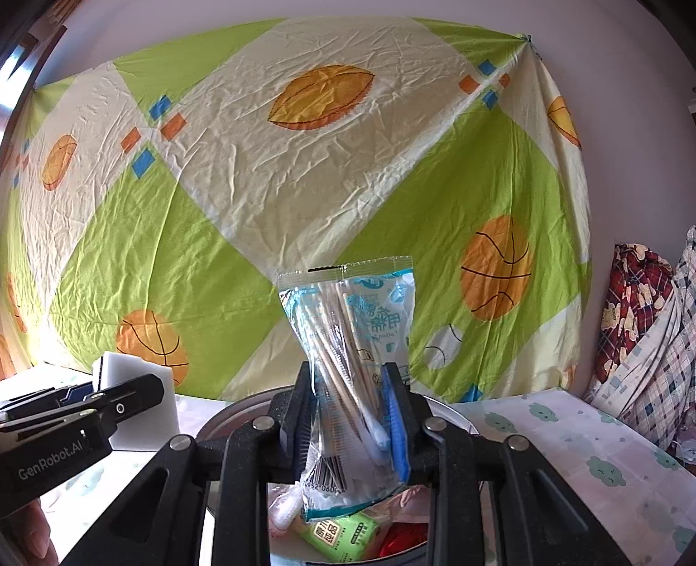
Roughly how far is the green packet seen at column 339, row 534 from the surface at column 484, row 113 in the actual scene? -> 550 millimeters.
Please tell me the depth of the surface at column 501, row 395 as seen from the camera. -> 403 millimeters.
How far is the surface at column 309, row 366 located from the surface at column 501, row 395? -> 437 millimeters.
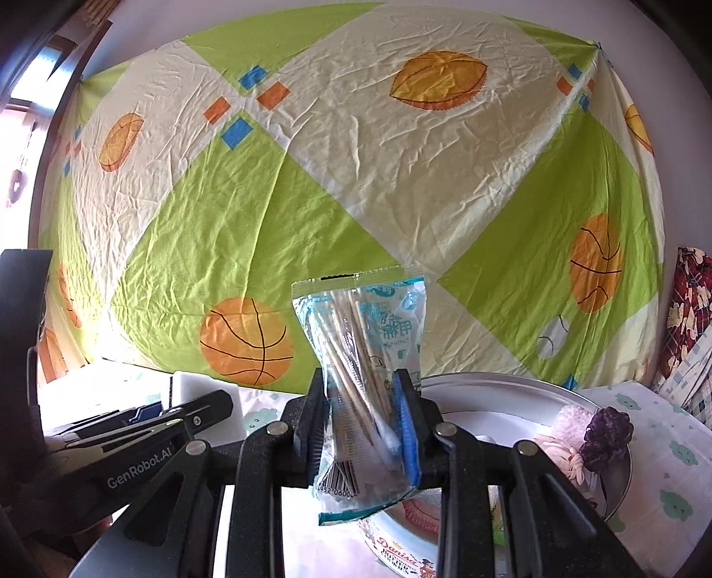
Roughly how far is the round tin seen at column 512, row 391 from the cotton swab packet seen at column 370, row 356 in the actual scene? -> 287 millimeters.
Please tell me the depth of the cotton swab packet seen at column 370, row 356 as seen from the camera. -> 113 millimeters.
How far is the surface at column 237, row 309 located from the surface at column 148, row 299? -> 177 millimeters.
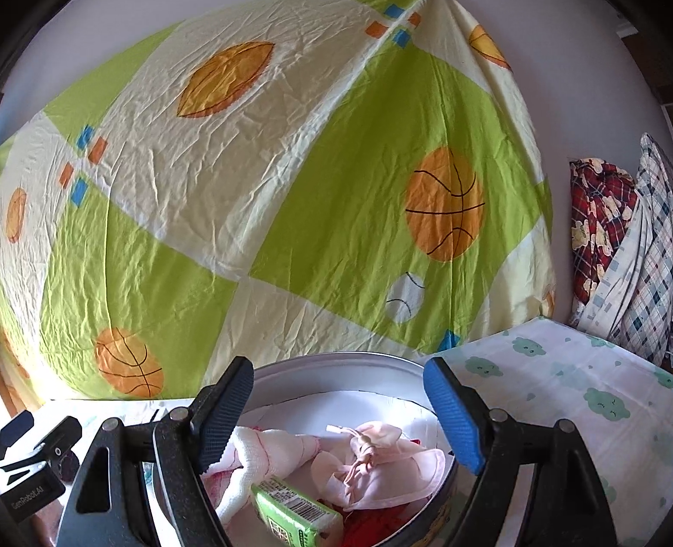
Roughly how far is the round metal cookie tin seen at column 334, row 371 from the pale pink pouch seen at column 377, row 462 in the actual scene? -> 173 millimeters.
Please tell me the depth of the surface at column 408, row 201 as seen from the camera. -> 345 millimeters.
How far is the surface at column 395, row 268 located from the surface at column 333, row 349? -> 145 millimeters.
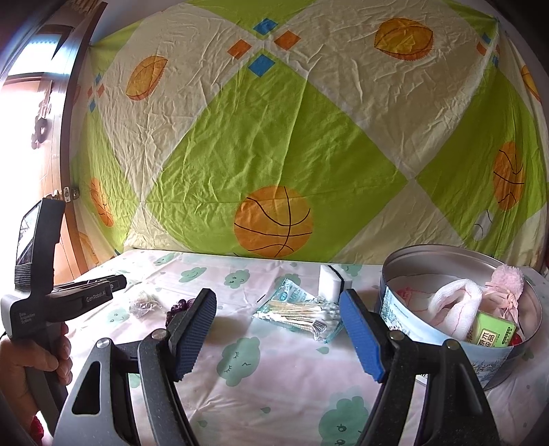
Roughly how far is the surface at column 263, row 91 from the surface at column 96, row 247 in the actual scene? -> 794 millimeters.
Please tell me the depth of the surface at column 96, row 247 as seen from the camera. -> 595 millimeters.
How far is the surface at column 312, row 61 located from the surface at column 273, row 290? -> 393 millimeters.
